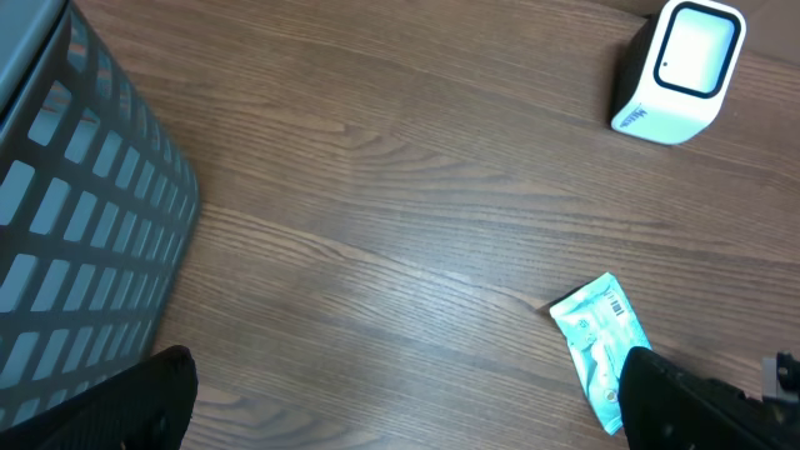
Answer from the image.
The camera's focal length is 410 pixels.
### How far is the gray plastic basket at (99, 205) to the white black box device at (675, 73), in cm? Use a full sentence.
The actual distance between the gray plastic basket at (99, 205) and the white black box device at (675, 73) is close to 50.0 cm.

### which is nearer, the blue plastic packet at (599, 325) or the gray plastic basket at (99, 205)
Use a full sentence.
Of the blue plastic packet at (599, 325) and the gray plastic basket at (99, 205), the lower depth value goes to the gray plastic basket.

